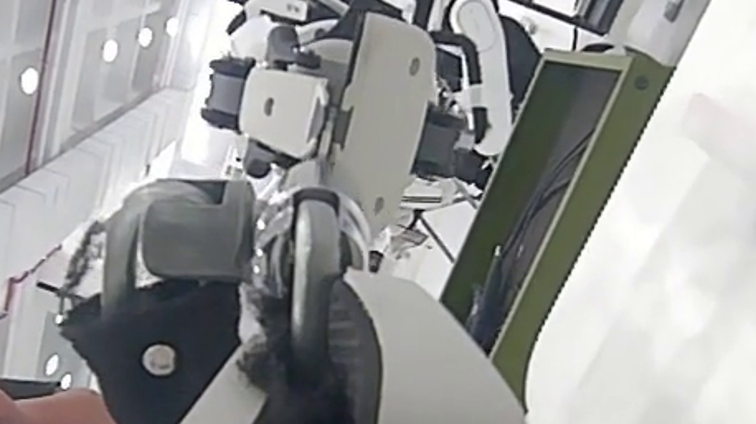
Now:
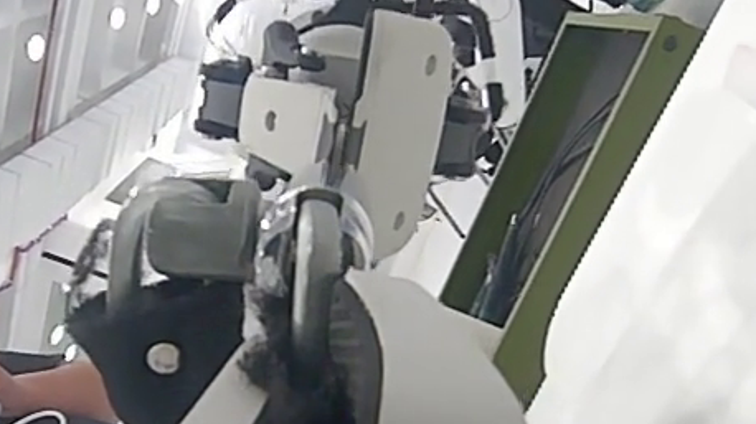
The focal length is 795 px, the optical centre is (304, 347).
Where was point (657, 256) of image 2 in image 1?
[630, 292]
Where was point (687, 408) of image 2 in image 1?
out of view
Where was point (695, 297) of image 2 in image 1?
[665, 334]
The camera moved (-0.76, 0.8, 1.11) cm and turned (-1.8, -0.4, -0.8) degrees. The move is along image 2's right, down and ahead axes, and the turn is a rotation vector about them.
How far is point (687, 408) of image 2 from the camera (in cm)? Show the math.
In image 1: out of view, so can't triangulate
Estimated depth ≈ 38.3 cm
